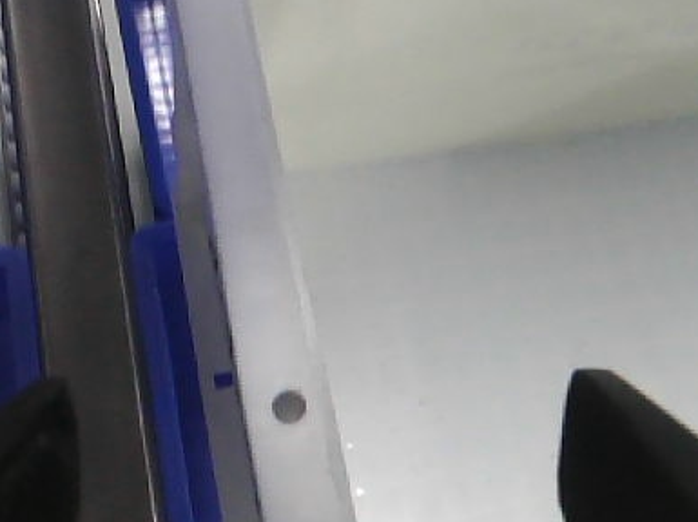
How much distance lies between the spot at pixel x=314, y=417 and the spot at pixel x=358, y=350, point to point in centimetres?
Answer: 21.6 cm
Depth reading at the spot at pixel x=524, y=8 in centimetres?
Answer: 31.4 cm
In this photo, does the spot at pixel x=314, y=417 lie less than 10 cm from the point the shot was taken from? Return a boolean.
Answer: false
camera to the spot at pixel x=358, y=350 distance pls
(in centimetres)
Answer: 39.2 cm
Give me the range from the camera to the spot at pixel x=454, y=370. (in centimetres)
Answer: 39.7 cm
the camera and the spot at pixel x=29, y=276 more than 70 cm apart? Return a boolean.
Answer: false
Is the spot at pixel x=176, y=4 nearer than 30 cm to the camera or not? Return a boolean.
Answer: true
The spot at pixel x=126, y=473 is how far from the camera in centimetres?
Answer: 34.3 cm
